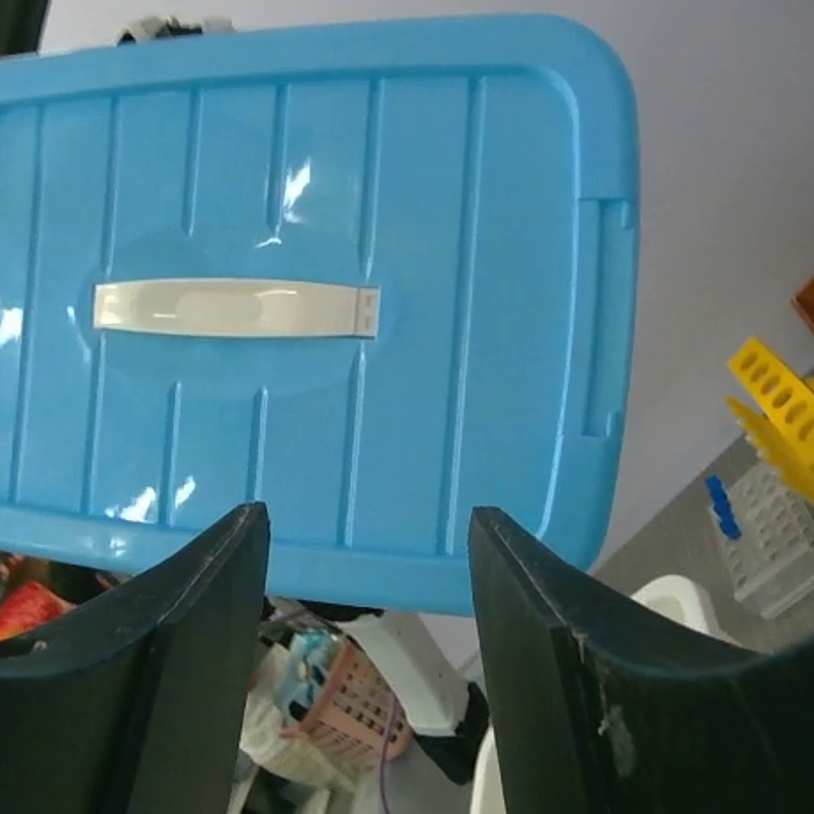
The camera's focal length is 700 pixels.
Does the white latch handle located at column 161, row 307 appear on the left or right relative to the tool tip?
Left.
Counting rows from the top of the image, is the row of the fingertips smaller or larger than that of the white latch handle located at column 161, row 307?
Larger.
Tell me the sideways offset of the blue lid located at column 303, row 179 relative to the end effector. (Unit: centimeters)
Left: 2.5 cm.
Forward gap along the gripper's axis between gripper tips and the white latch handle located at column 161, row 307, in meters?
About 0.120 m.
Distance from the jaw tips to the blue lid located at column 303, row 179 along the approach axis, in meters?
About 0.151 m.
